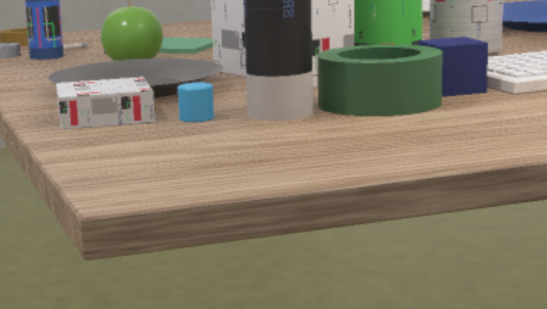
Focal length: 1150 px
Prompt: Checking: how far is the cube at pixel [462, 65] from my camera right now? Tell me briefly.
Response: The depth is 43.8 inches.

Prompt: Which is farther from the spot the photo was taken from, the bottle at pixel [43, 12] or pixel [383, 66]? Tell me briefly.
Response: It's the bottle at pixel [43, 12].

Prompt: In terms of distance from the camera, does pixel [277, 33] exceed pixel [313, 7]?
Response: no

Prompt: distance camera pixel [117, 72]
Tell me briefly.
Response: The depth is 50.0 inches.

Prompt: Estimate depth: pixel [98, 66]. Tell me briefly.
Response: The depth is 50.1 inches.

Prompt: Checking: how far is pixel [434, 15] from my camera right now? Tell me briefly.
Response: 52.9 inches.

